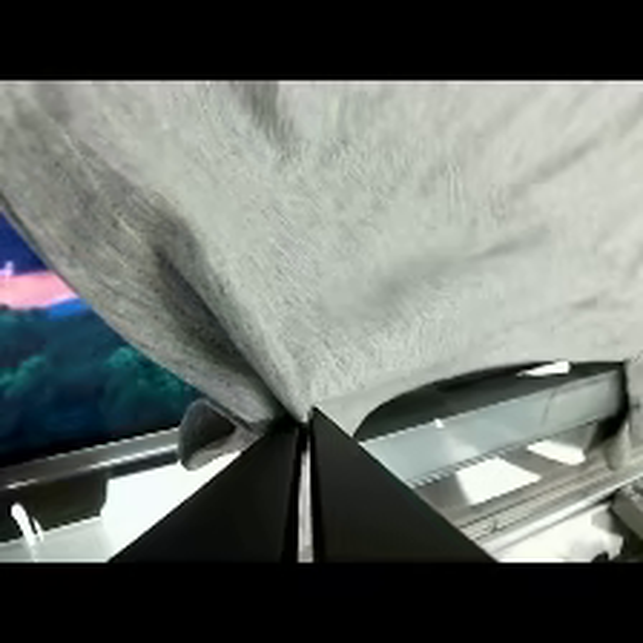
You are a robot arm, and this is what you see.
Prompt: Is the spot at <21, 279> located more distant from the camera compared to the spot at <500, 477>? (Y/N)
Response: N

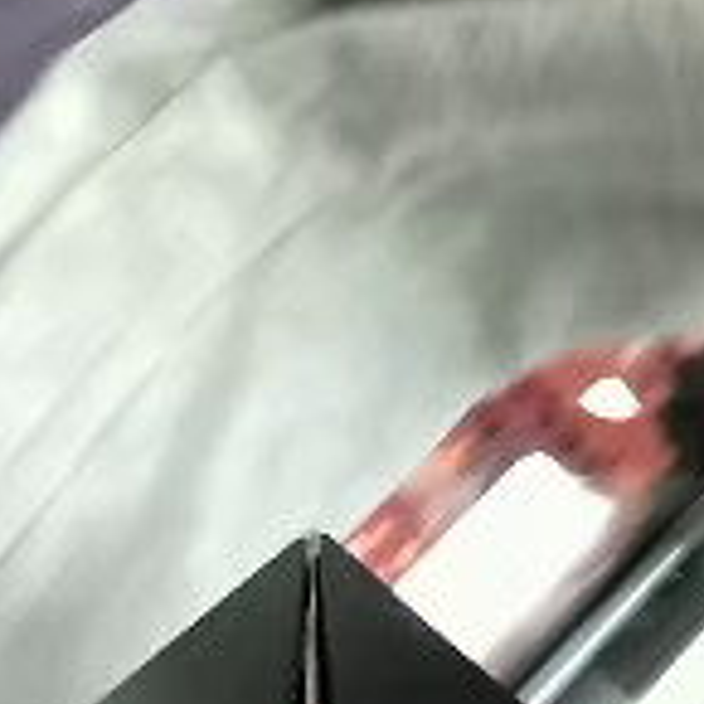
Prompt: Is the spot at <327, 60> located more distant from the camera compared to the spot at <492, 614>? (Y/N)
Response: N

